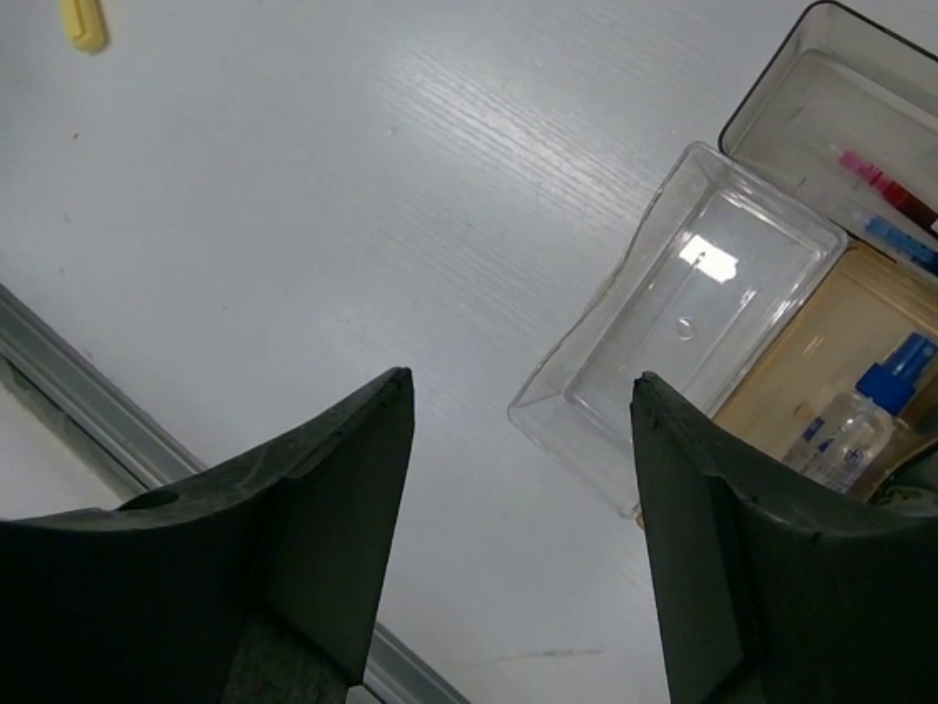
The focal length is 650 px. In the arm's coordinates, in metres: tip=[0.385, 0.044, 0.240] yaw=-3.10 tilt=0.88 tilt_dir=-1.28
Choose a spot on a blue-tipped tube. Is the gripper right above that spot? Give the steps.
Blue-tipped tube: at (865, 414)
Going straight down, the gripper lands at: (654, 324)
Offset right in the image ~ 0.103 m
Offset up in the image ~ -0.039 m
Image right, in the arm's axes = (cos(yaw), sin(yaw)) = (cos(-3.10), sin(-3.10)) = (-0.999, -0.042)
Image up, in the arm's axes = (-sin(yaw), cos(yaw)) = (0.042, -0.999)
Move = offset right * image right + offset up * image up = 0.103 * (-0.999, -0.042) + (-0.039) * (0.042, -0.999) = (-0.105, 0.035) m
Goal = tip + move = (0.385, 0.044) + (-0.105, 0.035) = (0.280, 0.079) m
Distance to move = sqrt((-0.105)**2 + 0.035**2) = 0.111 m
Lined up (within 0.02 m)? 0.111 >= 0.02, so no
